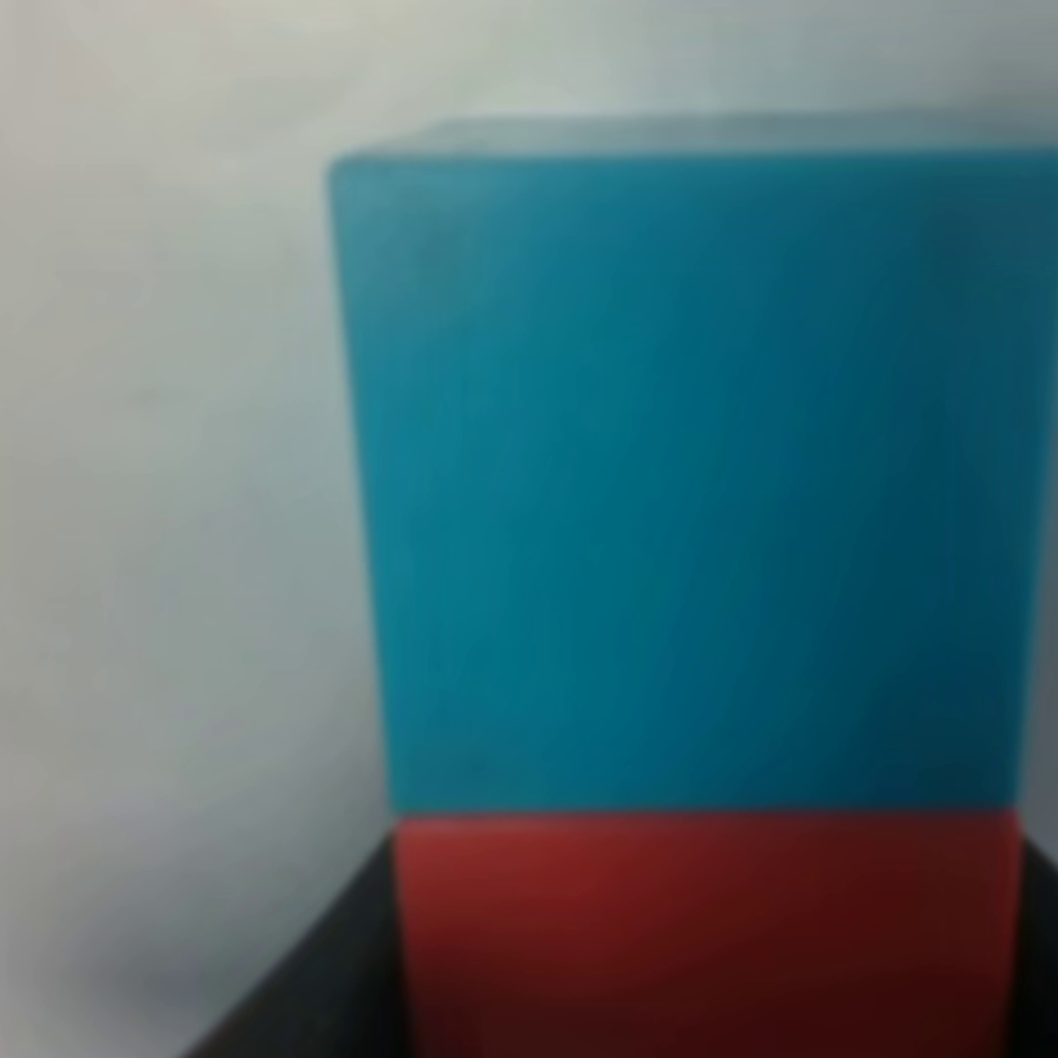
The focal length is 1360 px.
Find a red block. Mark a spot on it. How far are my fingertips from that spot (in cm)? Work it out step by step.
Where the fingertips would meet: at (664, 881), depth ~ 12.0 cm
Red block: at (710, 946), depth ~ 10.2 cm
Forward = object depth - fingertip depth = 10.2 - 12.0 = -1.8 cm
Right of the fingertips ~ 0.3 cm
Down from the fingertips ~ 0.0 cm
Total distance = sqrt(forward**2 + right**2 + down**2) = sqrt((-1.8)**2 + 0.3**2 + 0.0**2) = 1.8 cm
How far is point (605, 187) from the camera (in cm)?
8.1
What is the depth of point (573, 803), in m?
0.098
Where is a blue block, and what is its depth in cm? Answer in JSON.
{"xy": [699, 472], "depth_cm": 8.8}
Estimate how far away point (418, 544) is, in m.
0.090
